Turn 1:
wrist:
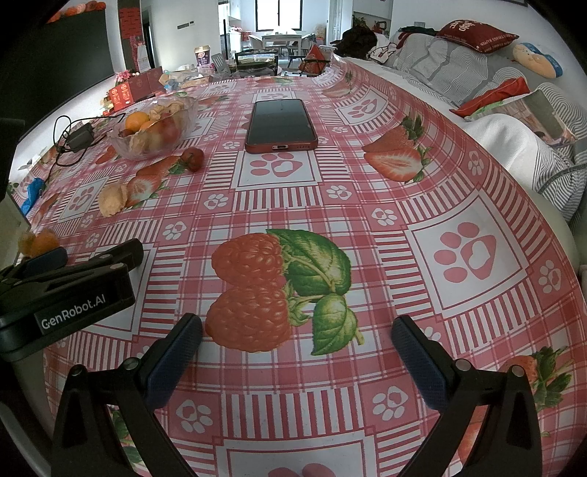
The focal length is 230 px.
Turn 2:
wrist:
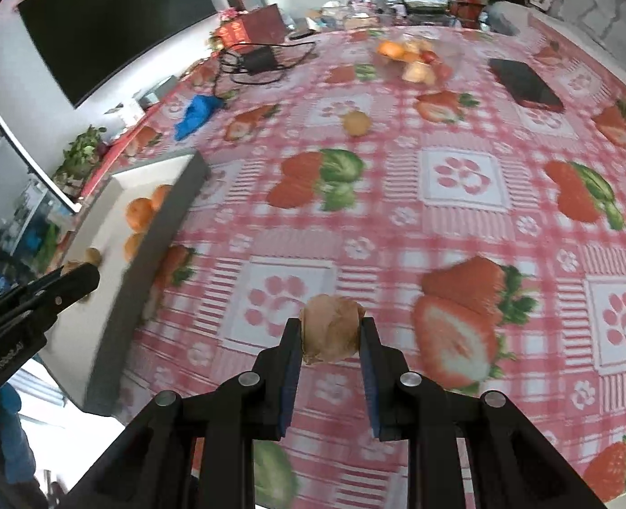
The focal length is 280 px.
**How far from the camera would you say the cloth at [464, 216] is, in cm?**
~18 cm

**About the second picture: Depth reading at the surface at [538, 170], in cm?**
~18 cm

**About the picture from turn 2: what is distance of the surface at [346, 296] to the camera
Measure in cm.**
~17 cm

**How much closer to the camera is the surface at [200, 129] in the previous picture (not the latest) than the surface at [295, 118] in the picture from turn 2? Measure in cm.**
6 cm

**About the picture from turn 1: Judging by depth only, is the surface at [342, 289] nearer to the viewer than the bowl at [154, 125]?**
Yes

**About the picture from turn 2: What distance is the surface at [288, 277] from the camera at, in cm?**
~19 cm

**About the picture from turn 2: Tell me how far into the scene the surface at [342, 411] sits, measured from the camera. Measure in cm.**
~13 cm

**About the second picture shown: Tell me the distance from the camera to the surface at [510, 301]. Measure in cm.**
~14 cm

